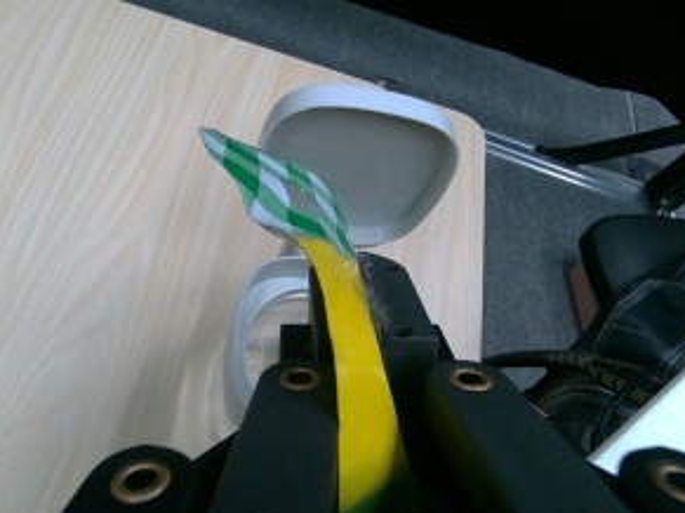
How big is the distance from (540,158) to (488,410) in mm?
1478

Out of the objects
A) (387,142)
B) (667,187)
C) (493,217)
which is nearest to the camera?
(387,142)

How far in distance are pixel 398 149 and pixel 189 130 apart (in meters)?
0.224

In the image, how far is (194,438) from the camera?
269 mm

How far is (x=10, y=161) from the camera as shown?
314 mm

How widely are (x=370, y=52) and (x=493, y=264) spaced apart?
2.240 ft

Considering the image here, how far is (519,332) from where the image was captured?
112.9 centimetres

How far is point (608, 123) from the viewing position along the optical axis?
1.609 metres

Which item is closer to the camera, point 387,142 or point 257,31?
point 387,142

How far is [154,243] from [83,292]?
52 mm

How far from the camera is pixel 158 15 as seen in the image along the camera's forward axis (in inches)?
16.30

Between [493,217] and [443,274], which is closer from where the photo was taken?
[443,274]

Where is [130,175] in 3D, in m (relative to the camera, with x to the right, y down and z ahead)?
(-0.142, -0.055, 0.335)

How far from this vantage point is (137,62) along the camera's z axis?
384 mm

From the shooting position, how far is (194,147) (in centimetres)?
36.1

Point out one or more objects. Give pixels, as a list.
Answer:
- yellow film (363,394)
- container (262,323)

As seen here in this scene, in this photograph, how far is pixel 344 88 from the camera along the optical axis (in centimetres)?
17.3

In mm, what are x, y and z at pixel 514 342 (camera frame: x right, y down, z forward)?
(365, 184, 1115)
